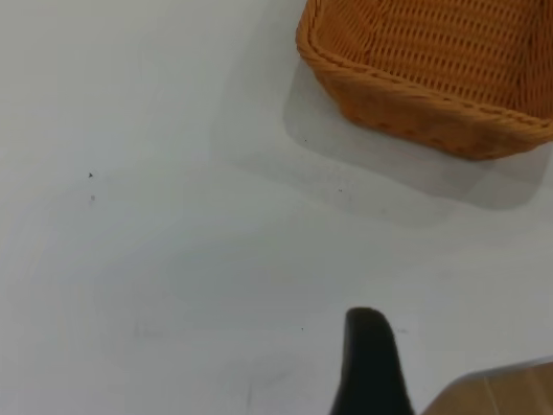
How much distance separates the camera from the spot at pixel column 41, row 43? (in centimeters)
From where the picture was taken, the spot at pixel column 41, row 43 is about 55.5 centimeters away.
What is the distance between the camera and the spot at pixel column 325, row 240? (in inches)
The spot at pixel column 325, row 240 appears at a camera distance of 18.2 inches.
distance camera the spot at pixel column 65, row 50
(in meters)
The spot at pixel column 65, row 50 has a depth from the camera of 0.551 meters.
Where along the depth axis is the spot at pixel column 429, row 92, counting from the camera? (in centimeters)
From the viewpoint of this photo, the spot at pixel column 429, row 92 is 40.7 centimeters away.
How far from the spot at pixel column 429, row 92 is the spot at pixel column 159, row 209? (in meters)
The spot at pixel column 429, row 92 lies at a distance from the spot at pixel column 159, row 209 of about 0.211 meters.
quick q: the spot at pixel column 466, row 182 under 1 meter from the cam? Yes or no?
Yes.
